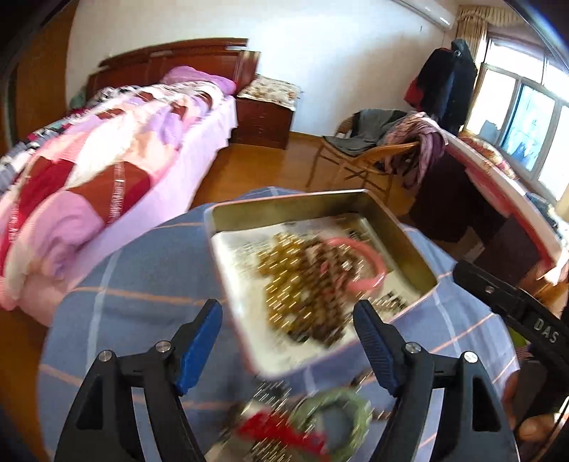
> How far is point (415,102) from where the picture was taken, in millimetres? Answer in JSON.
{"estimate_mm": 1487}
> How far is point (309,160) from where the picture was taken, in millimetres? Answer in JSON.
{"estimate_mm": 1848}
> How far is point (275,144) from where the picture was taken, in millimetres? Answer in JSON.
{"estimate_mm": 1887}
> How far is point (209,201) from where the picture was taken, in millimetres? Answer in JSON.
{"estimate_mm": 1243}
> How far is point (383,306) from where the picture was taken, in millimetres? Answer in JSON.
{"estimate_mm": 201}
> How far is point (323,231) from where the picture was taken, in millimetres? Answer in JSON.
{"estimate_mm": 255}
